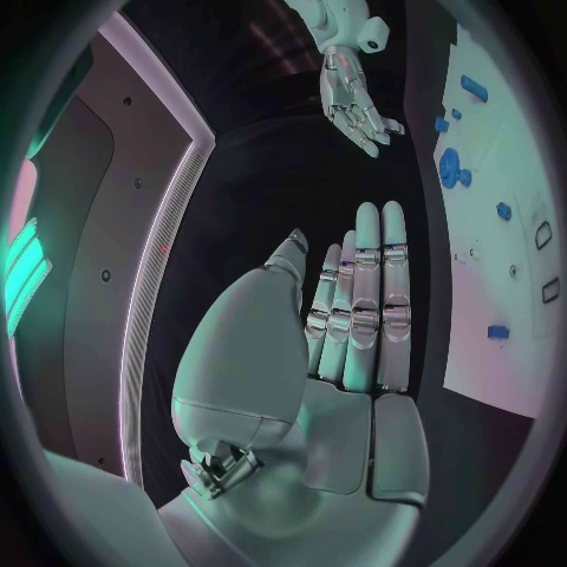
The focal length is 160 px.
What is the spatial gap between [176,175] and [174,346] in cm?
107.3

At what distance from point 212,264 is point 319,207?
60.5 cm

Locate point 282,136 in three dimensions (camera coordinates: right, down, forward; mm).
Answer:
(-25, -784, 890)

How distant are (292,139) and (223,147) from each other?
71.0 centimetres

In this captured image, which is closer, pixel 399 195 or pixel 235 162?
pixel 399 195

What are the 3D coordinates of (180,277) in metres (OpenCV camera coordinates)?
(-0.688, -0.040, 0.905)

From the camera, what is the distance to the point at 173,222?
40.82 inches

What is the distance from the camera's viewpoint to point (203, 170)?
3.851 feet

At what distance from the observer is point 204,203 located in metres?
1.011

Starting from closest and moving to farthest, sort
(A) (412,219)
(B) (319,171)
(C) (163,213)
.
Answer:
(A) (412,219)
(B) (319,171)
(C) (163,213)

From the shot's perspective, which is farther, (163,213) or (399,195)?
(163,213)

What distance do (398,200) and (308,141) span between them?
0.579 m

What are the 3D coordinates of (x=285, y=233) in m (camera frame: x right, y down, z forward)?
(-0.006, -0.187, 0.714)

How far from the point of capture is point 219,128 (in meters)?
1.238

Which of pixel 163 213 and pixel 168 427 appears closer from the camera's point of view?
pixel 168 427

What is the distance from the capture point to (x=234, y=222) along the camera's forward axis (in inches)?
33.28

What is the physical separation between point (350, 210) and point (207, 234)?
812 mm

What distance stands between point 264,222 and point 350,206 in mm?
412

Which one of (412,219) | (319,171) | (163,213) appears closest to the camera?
(412,219)

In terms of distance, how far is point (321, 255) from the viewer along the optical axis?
24.63 inches

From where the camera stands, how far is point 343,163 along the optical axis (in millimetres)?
683

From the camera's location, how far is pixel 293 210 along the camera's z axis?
0.727m

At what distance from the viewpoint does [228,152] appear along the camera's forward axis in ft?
3.576
